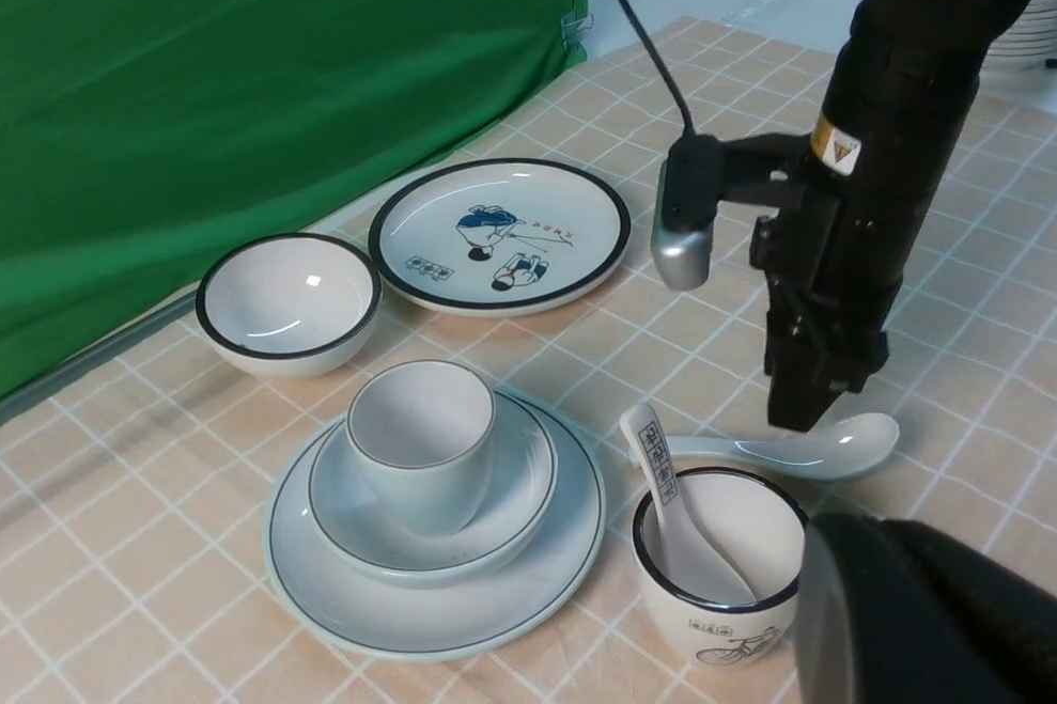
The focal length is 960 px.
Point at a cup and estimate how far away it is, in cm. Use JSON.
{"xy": [421, 411], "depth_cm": 49.3}
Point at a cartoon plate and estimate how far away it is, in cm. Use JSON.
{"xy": [497, 237], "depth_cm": 71.3}
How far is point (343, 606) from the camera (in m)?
0.474
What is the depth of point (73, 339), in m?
0.646
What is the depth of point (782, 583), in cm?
43.4
